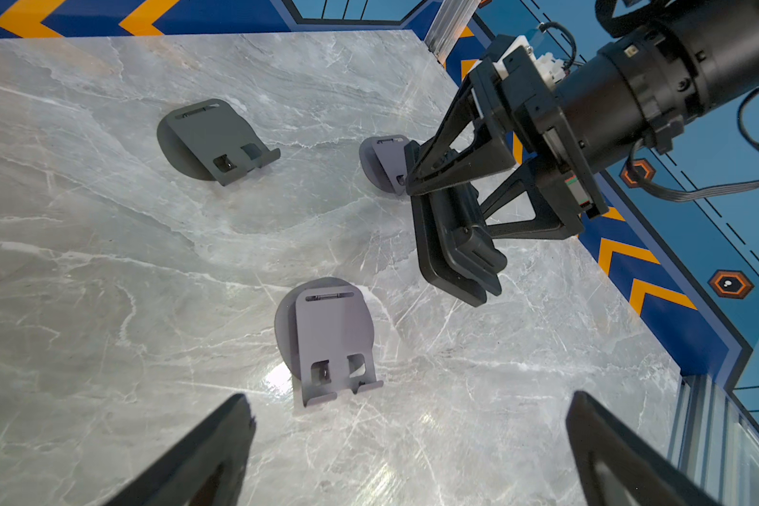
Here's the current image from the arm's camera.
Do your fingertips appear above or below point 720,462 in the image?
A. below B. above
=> B. above
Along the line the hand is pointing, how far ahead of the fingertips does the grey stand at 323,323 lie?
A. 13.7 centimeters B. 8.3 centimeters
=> A. 13.7 centimeters
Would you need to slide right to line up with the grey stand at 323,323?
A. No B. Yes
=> A. No
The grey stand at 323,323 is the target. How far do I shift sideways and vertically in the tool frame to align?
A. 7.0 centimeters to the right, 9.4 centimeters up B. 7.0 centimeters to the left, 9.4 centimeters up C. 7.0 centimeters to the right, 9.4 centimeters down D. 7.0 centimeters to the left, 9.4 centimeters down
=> D. 7.0 centimeters to the left, 9.4 centimeters down
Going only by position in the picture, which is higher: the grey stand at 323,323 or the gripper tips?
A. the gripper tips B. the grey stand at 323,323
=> B. the grey stand at 323,323
